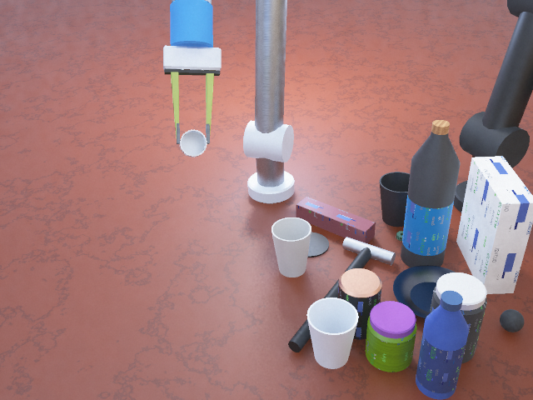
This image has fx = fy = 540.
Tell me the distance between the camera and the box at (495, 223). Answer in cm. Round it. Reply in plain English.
The camera is separated from the box at (495, 223) by 96 cm.
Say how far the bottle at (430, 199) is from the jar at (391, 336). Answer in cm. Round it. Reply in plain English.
Straight-line distance, the bottle at (430, 199) to the jar at (391, 336): 29 cm.
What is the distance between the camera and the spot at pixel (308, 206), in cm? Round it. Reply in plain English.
Relative to the camera, the spot at pixel (308, 206) sits at a depth of 125 cm.
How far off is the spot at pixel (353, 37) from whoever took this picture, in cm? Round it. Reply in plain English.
Seen from the camera, the spot at pixel (353, 37) lies at a depth of 243 cm.
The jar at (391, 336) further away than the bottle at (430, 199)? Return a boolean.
false
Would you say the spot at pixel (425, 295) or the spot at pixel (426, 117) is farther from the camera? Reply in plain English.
In terms of distance to the camera, between the spot at pixel (425, 295) and the spot at pixel (426, 117) the larger belongs to the spot at pixel (426, 117).
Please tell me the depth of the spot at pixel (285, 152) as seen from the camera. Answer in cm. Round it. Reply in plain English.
The camera is separated from the spot at pixel (285, 152) by 128 cm.
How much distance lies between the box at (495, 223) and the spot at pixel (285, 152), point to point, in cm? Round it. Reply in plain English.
The estimated distance from the spot at pixel (285, 152) to the box at (495, 223) is 51 cm.
